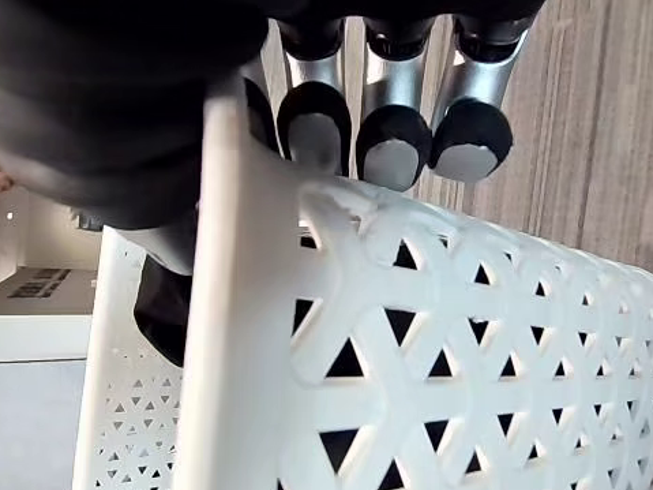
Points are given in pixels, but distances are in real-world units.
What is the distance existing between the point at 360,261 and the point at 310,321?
0.015m

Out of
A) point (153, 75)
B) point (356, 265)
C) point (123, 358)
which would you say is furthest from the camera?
point (123, 358)

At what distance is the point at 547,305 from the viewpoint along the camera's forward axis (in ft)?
0.366

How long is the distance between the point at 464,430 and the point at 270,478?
4.7 cm

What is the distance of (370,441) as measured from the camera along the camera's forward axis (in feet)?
0.239

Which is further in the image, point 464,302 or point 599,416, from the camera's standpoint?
point 599,416

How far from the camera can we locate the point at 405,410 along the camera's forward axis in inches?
3.08

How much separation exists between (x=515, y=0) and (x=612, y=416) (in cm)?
13.1

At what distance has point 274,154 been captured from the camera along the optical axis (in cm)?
6.8

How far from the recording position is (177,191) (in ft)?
0.241

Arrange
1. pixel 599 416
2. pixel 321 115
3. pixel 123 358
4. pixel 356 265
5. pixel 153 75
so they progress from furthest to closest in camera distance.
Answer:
pixel 123 358 > pixel 599 416 > pixel 321 115 > pixel 356 265 > pixel 153 75

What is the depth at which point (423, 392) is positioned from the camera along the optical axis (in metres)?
0.082

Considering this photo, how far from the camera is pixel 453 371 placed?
87 mm

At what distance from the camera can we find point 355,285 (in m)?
0.073

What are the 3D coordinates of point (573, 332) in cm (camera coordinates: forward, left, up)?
(11.9, -7.0, -2.5)

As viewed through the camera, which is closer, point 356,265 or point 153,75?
point 153,75

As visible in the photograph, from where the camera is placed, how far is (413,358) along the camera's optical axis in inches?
3.17

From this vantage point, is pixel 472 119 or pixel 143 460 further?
pixel 143 460

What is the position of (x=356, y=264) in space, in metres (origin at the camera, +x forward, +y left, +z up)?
(0.074, -0.005, -0.003)

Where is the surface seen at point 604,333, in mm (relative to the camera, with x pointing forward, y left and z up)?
(132, -88, -28)

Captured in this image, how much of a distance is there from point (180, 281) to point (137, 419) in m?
0.084

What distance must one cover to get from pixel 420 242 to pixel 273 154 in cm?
3.6

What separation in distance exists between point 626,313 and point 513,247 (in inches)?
2.82
